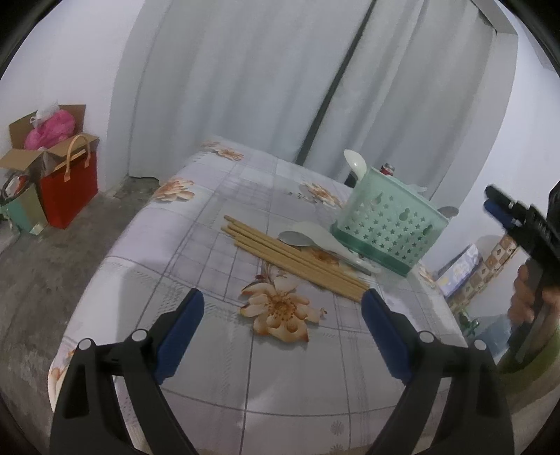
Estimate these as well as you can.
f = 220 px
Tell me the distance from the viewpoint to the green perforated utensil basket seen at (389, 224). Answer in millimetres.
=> 329 mm, roughly.
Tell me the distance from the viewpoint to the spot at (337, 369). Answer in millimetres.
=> 176 mm, roughly.
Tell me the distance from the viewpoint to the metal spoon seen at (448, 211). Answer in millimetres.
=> 309 mm, roughly.
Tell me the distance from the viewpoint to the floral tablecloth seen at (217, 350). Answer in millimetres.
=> 152 mm, roughly.
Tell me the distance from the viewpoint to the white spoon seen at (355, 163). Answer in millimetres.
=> 337 mm, roughly.
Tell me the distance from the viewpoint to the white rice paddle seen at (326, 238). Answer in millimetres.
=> 341 mm, roughly.
